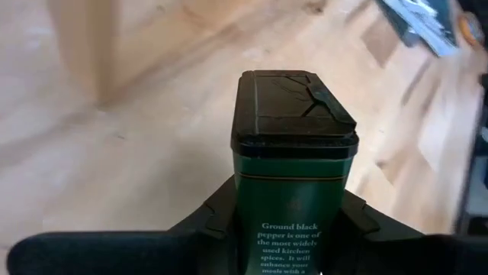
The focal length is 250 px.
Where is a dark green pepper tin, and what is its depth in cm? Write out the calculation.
Position in the image: (295, 140)
Edge pixels: (235, 172), (348, 172)
Size in pixels = 348 − 235 = 113 px
Real size ≈ 2.9 cm
Distance from the camera = focal length × real size / size in pixels = 250 × 2.9 / 113 = 6.4 cm
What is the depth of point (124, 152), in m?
0.127
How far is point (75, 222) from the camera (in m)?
0.110
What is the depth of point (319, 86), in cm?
8.5
